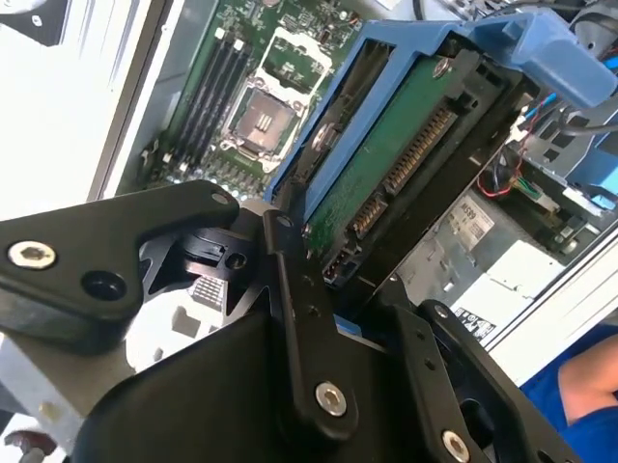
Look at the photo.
(1) Can you estimate how far the disk at pixel (386,155) is from the surface at (387,105)? Measure in mm. A rough figure will do.
Solution: 23 millimetres
(2) Of the two, the surface at (269,344) and the disk at pixel (386,155), which one is farther back?
Solution: the disk at pixel (386,155)
(3) Which is nearest the camera out of the surface at (387,105) and the surface at (563,258)?
Solution: the surface at (387,105)
(4) distance camera the surface at (527,319)
Measure in mm. A rough figure will do.
Solution: 387 millimetres
(5) Estimate the camera's range to the surface at (335,30). Measure in mm. A rough figure will do.
Solution: 396 millimetres
(6) What's the depth to the surface at (225,56)? Measure in mm. A rough figure will do.
Solution: 408 millimetres
(7) Distance from camera to the surface at (378,312): does it exceed 300 millimetres?
Solution: no
(8) How far from the surface at (527,319) is the surface at (563,258)? Measure in mm. A rough figure will do.
Solution: 71 millimetres
